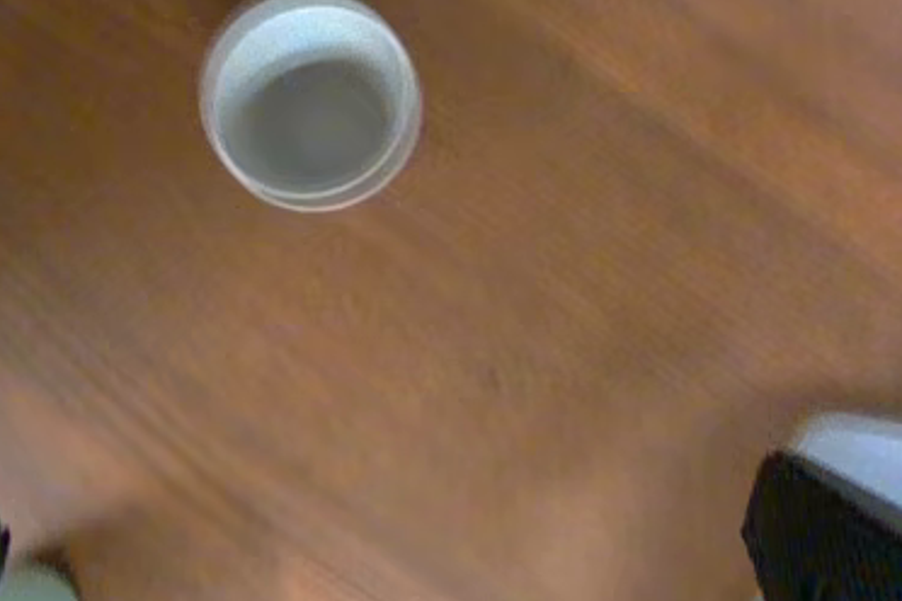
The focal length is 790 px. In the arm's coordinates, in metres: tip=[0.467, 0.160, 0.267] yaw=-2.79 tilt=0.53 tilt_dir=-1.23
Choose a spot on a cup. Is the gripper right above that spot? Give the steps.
Cup: pixel (314, 100)
Spot straight below the gripper: (376, 336)
Error right in the image: about -0.031 m
Error up in the image: about 0.111 m
Image right, in the arm's axes = (cos(yaw), sin(yaw)) = (cos(-2.79), sin(-2.79)) = (-0.939, -0.344)
Image up, in the arm's axes = (-sin(yaw), cos(yaw)) = (0.344, -0.939)
Move = error right * image right + error up * image up = -0.031 * (-0.939, -0.344) + 0.111 * (0.344, -0.939) = (0.067, -0.094) m
New position = tip + move = (0.467, 0.160) + (0.067, -0.094) = (0.534, 0.066) m
Length of the move = sqrt(0.067^2 + (-0.094)^2) = 0.115 m
Lined up (within 0.02 m)? 0.115 >= 0.02, so no
